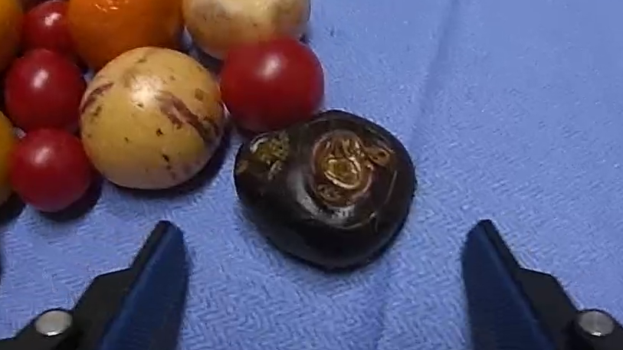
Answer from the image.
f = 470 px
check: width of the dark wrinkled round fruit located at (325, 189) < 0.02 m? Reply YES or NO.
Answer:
NO
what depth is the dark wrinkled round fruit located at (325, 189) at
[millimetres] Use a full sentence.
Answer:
Along the camera's viewing axis, the dark wrinkled round fruit located at (325, 189) is 115 mm out.
